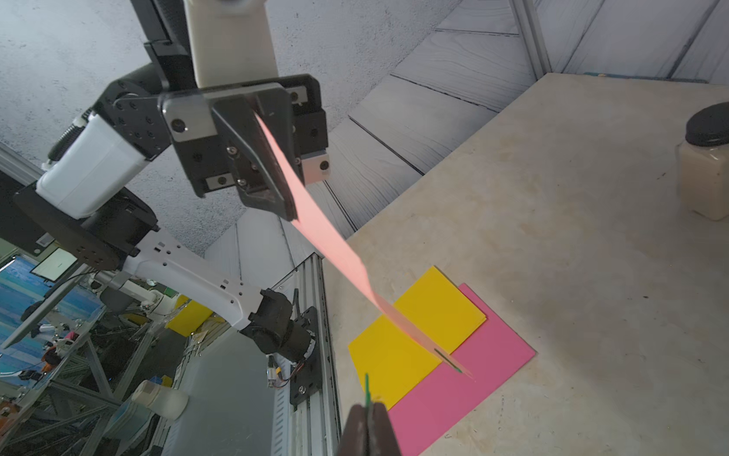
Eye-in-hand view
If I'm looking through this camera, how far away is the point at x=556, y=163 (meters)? 0.490 m.
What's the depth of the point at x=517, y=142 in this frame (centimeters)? 58.6 cm.
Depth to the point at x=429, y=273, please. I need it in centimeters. 50.8 cm.
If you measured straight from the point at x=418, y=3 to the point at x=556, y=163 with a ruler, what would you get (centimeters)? 40.3 cm.
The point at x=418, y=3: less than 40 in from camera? Yes.
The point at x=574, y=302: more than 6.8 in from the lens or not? Yes.
